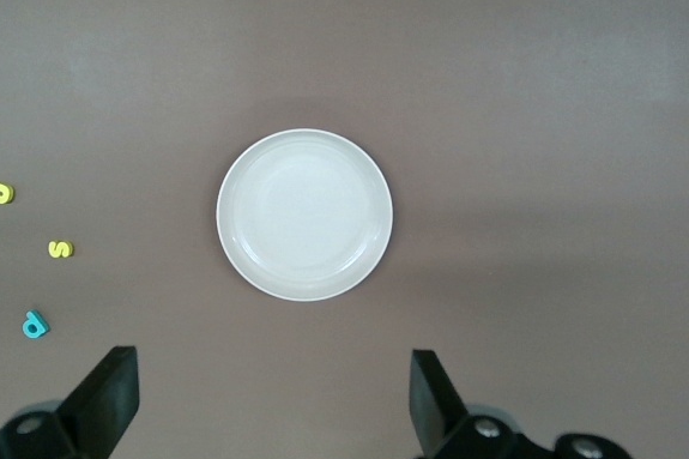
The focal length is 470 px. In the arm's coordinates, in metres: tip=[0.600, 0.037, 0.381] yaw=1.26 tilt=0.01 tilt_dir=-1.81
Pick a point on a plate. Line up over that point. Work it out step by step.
Plate: at (303, 213)
Where the gripper would land: (300, 204)
Offset right in the image ≈ 0.004 m
Offset up in the image ≈ -0.011 m
Image right, in the arm's axes = (cos(yaw), sin(yaw)) = (cos(1.26), sin(1.26)) = (0.306, 0.952)
Image up, in the arm's axes = (-sin(yaw), cos(yaw)) = (-0.952, 0.306)
Move = offset right × image right + offset up × image up = 0.004 × (0.306, 0.952) + (-0.011) × (-0.952, 0.306) = (0.012, 0.000) m
Goal = tip + move = (0.600, 0.037) + (0.012, 0.000) = (0.612, 0.037) m
Length of the move = √(0.012² + 0.000²) = 0.012 m
Lined up before the move (within 0.02 m)? 0.012 < 0.02, so yes
